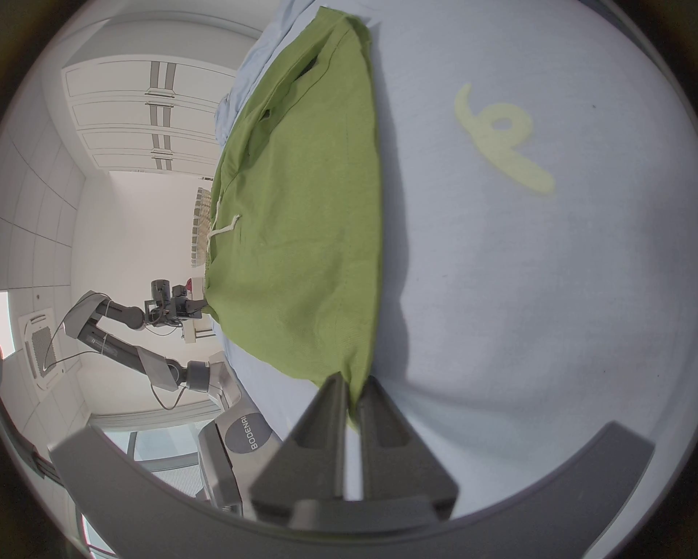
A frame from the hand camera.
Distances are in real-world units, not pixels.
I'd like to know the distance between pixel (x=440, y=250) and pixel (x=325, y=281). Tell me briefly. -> Estimated: 5.7 cm.
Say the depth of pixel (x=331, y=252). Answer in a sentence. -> The depth is 9.3 cm.
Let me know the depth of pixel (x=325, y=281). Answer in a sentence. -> It's roughly 9.6 cm from the lens.
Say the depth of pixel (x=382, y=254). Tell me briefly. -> Depth: 7.7 cm.
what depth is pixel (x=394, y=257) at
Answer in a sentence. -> It's about 7.4 cm away.
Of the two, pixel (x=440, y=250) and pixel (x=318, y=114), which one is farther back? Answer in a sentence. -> It would be pixel (x=318, y=114).
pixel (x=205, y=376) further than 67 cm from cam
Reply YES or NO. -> NO
